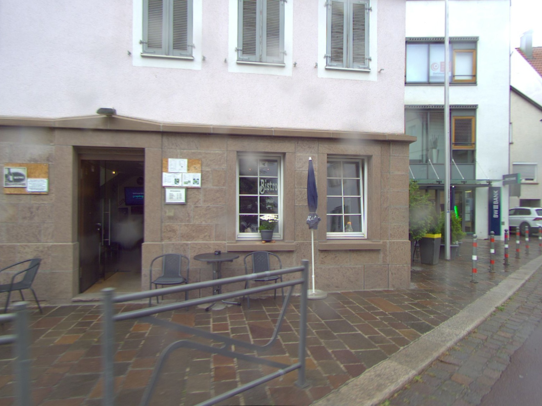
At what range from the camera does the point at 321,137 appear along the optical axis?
18.8 ft

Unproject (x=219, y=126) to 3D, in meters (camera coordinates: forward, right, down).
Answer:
(5.42, -0.85, -1.20)

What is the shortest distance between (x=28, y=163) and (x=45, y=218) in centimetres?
82

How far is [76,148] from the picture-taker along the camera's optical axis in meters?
5.15

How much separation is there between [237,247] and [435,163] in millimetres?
14009

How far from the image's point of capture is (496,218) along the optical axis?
52.6ft

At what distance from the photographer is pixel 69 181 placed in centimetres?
512

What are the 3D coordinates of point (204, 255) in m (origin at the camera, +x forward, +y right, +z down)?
(5.36, -1.07, 0.82)

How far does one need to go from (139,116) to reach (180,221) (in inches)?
67.7

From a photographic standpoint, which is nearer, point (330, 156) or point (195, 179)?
point (195, 179)

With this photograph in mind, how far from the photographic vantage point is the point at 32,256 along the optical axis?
4885 millimetres

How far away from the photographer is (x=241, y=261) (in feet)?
18.2

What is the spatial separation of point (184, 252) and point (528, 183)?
2795cm

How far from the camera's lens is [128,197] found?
1249cm

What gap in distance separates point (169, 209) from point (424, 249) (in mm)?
6421

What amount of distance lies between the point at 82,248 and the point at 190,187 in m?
2.10

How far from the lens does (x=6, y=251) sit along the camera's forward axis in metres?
4.85

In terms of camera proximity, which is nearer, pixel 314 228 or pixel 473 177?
pixel 314 228

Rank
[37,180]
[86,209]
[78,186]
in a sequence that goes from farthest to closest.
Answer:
[86,209], [78,186], [37,180]

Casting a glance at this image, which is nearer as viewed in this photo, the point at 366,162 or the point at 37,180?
the point at 37,180

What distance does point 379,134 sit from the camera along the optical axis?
5.84 meters

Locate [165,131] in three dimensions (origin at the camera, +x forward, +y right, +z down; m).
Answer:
(5.27, -1.69, -1.09)

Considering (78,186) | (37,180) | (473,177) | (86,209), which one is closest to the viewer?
(37,180)
